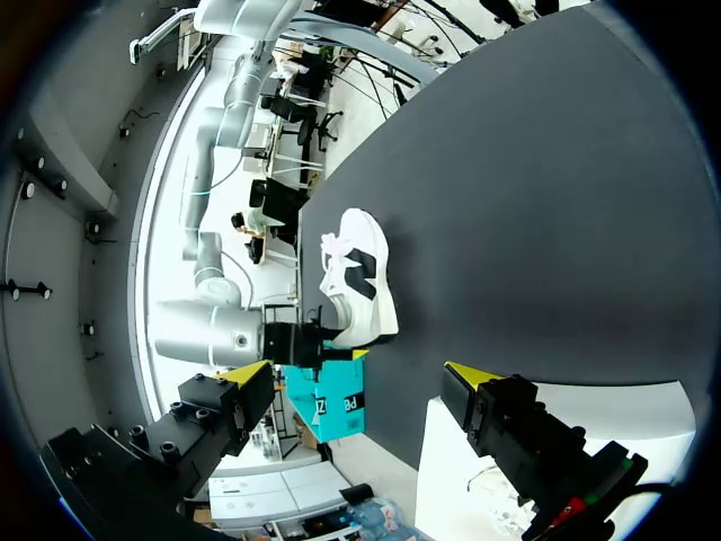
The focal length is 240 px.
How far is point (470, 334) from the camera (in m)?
0.39
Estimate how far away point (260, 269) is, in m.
3.32
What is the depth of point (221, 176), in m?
3.06
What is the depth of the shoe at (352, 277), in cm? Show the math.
True size ≈ 12.3 cm
Endpoints: (321, 282), (385, 273)
Size in pixels = √((385 - 321)² + (282 - 273)²) = 65 px
Depth = focal length · true size / size in pixels = 240 · 12.3 / 65 = 45.4 cm
